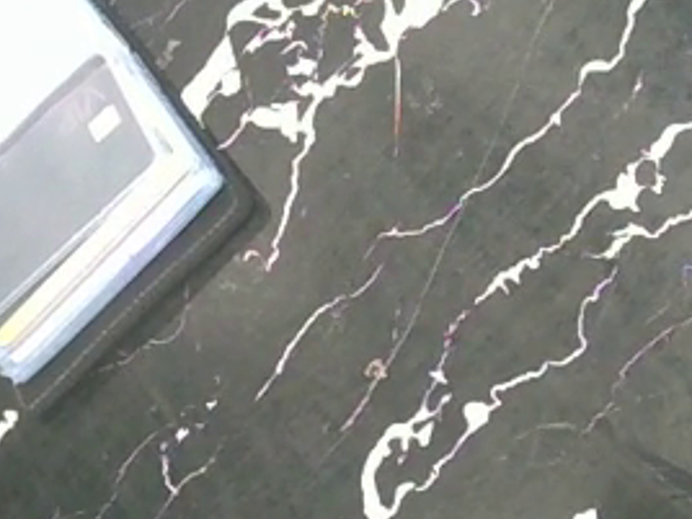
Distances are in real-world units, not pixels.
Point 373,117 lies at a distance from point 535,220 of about 6 centimetres.
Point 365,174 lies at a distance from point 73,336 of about 11 centimetres.
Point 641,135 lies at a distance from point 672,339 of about 5 centimetres.
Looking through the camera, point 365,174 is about 33 centimetres away.
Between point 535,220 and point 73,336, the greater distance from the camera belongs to point 73,336.
